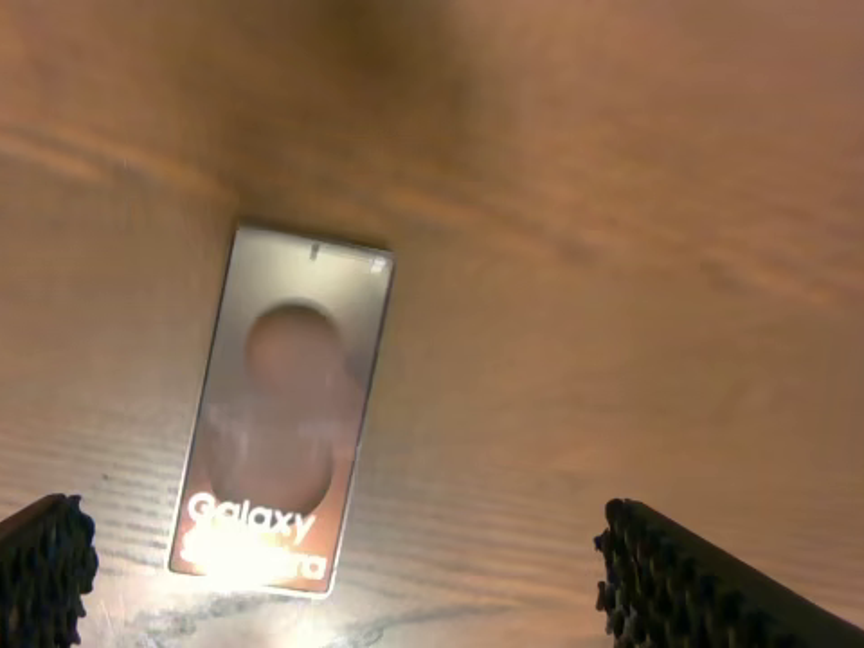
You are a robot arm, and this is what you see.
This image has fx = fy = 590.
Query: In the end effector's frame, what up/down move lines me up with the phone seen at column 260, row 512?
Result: Move the gripper 12.3 centimetres down.
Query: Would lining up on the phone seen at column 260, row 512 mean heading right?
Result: no
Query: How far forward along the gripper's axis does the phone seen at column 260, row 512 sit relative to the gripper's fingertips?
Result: The phone seen at column 260, row 512: 13.2 centimetres.
